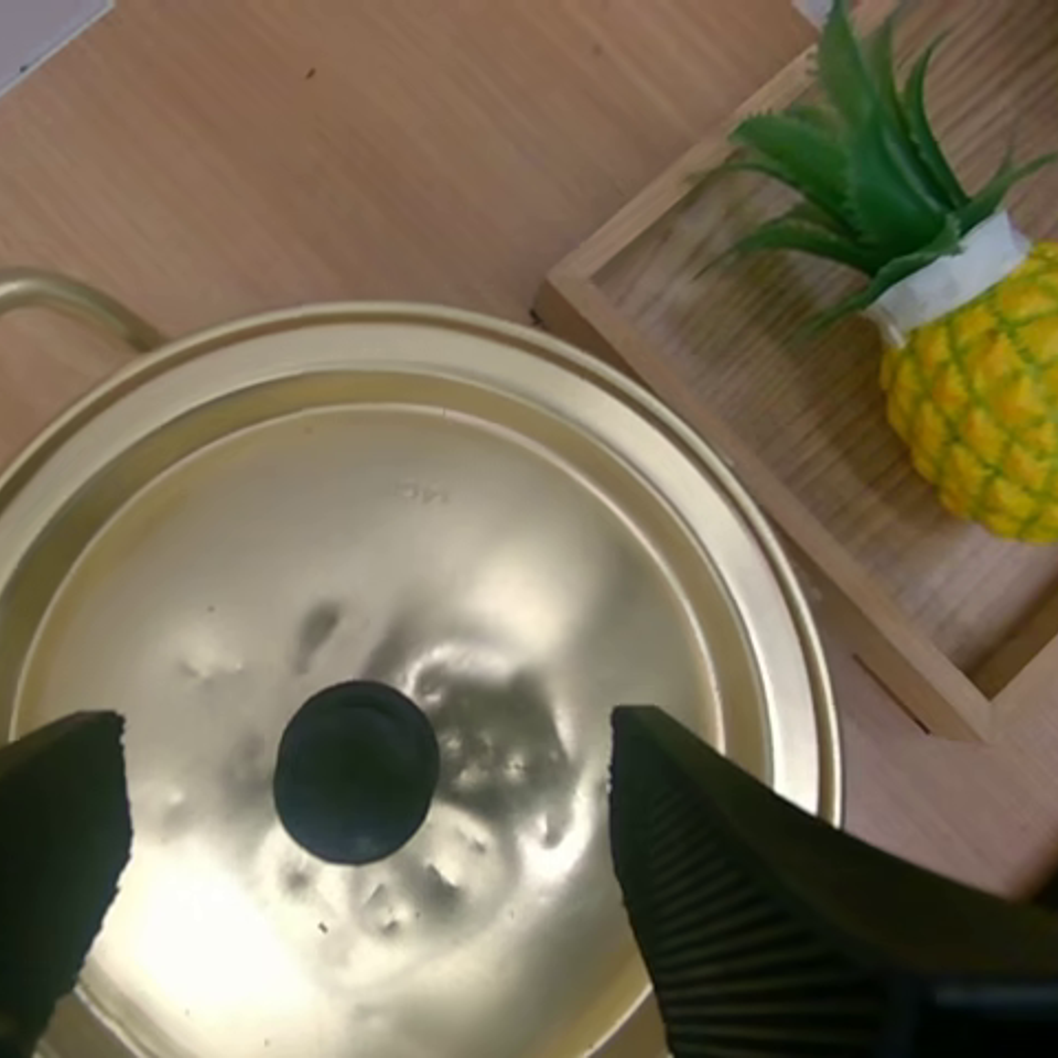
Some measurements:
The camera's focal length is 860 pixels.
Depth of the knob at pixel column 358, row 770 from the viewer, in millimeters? 130
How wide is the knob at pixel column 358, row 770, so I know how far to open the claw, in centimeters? 2.7
